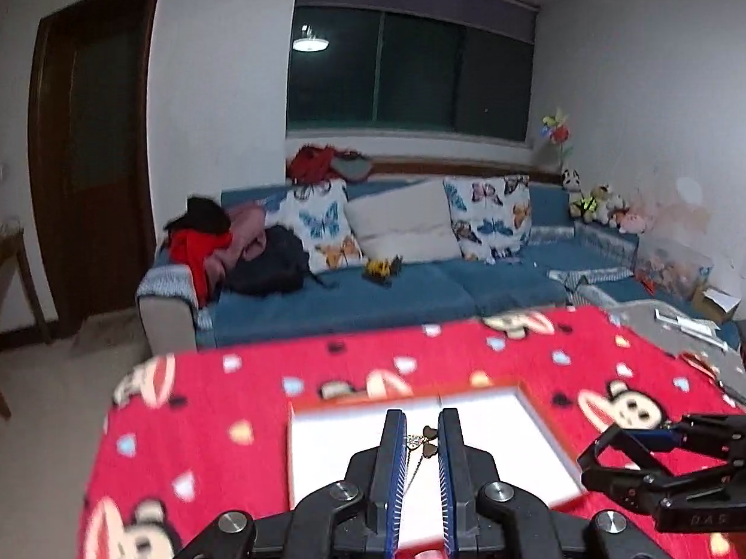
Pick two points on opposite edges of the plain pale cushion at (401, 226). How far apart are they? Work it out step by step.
True size ~ 40.1 cm
Edge pixels: (391, 190), (411, 262)
Size in the image = sqrt((411 - 391)**2 + (262 - 190)**2) = 75 px
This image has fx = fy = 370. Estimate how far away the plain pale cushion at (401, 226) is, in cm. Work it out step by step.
Distance from the camera = focal length * true size / size in the image = 370 * 40.1 / 75 = 197.8 cm
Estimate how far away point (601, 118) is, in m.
2.125
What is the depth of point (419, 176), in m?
2.405
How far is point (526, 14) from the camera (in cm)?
231.8
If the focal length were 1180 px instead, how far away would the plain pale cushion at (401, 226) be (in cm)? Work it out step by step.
Distance from the camera = focal length * true size / size in the image = 1180 * 40.1 / 75 = 630.9 cm
